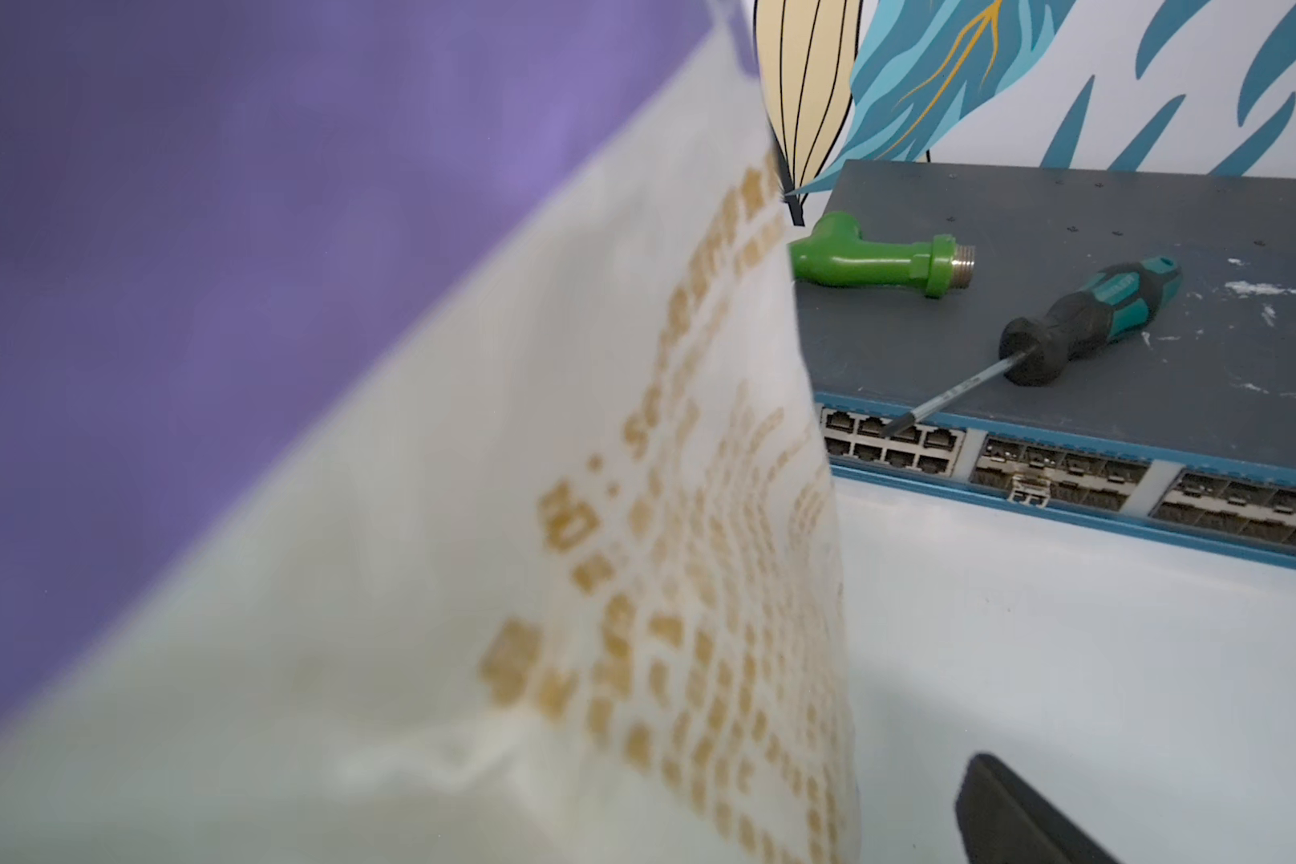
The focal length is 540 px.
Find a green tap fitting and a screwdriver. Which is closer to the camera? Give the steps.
Green tap fitting: pixel (832, 255), depth ≈ 28.3 cm
Screwdriver: pixel (1127, 292), depth ≈ 22.7 cm
Depths: 22.7 < 28.3
Closer: screwdriver
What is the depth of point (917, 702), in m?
0.187
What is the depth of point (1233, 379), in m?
0.225
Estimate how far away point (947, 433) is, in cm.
23.3
